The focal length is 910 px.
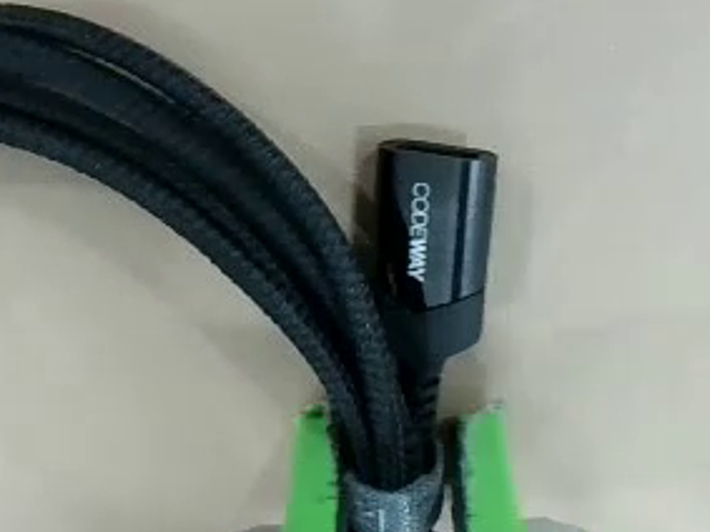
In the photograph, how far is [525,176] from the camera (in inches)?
5.62

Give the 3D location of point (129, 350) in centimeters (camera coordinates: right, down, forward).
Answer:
(-3.8, 1.4, 15.1)

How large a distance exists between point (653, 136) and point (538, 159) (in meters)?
0.02

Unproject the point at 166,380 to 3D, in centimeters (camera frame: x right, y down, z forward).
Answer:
(-3.2, 2.0, 15.3)

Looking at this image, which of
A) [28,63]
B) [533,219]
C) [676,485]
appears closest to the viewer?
[28,63]

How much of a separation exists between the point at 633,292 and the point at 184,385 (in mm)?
79

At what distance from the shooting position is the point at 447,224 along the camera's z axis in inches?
5.19

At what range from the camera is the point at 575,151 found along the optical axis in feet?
0.46

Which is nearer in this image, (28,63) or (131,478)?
(28,63)

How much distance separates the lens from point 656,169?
143 millimetres

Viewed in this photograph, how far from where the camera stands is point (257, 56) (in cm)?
13.4

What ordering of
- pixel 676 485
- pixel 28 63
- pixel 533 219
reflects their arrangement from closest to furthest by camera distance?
pixel 28 63 → pixel 533 219 → pixel 676 485

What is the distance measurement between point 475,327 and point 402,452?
0.074ft

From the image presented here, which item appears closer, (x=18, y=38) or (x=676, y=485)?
(x=18, y=38)

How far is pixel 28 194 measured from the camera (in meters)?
0.14

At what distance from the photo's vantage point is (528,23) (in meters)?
0.13

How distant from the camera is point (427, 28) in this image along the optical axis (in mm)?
134

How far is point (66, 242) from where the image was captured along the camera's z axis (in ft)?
0.47

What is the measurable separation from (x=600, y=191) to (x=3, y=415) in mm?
111

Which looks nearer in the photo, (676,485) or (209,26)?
(209,26)

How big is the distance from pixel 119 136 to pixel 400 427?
59 millimetres

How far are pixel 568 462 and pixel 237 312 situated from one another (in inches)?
2.64

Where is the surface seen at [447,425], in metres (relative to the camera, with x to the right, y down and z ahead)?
(0.016, 0.028, 0.158)
